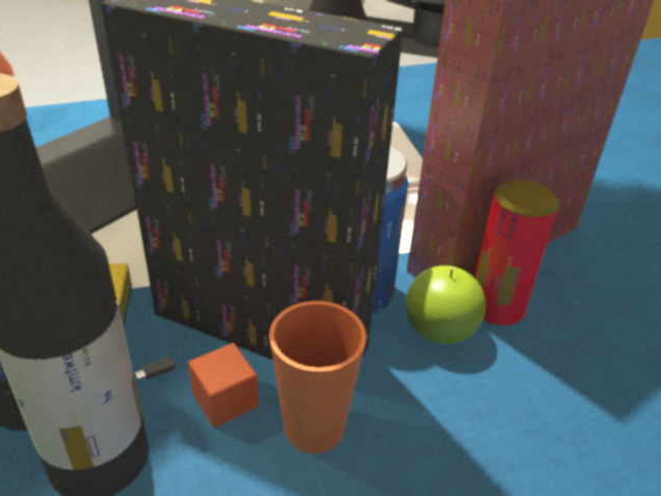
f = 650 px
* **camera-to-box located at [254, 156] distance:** 45.4 centimetres
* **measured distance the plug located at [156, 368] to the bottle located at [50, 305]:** 21.6 centimetres
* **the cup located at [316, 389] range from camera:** 44.5 centimetres
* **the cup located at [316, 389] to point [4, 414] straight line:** 24.5 centimetres
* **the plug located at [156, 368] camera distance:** 55.5 centimetres
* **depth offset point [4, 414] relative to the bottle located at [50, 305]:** 13.7 centimetres
